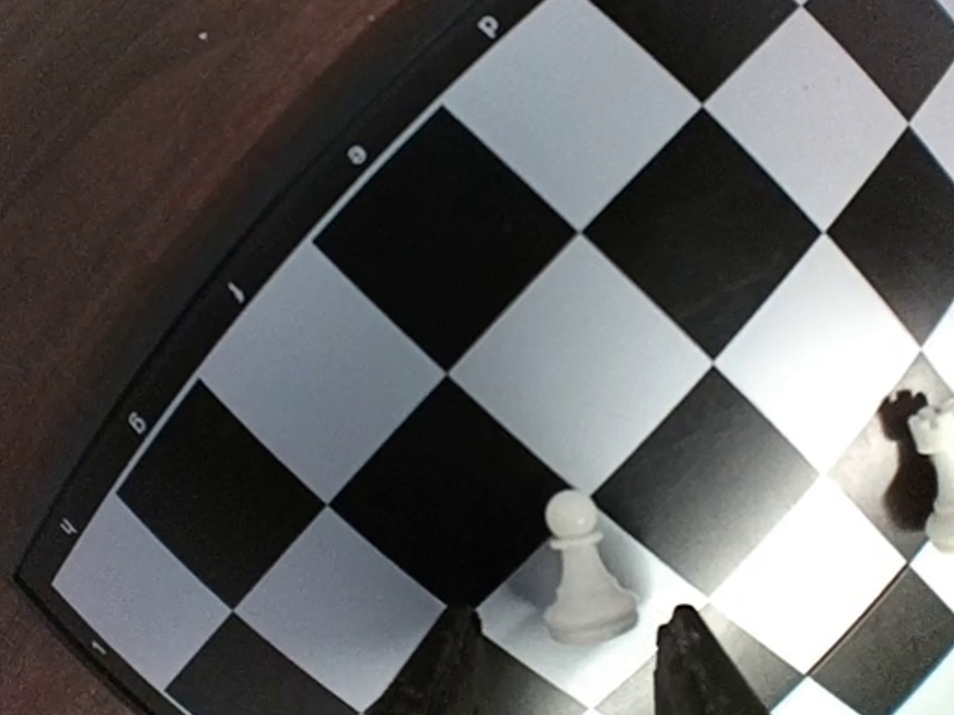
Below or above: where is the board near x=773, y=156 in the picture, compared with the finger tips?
In the picture, the board near x=773, y=156 is above the finger tips.
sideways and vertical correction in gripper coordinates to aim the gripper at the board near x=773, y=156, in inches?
You'd move 1.4 inches right and 2.7 inches up.
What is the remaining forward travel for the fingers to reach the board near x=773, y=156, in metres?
The board near x=773, y=156: 0.045 metres.
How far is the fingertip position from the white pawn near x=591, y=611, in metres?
0.005 metres away.
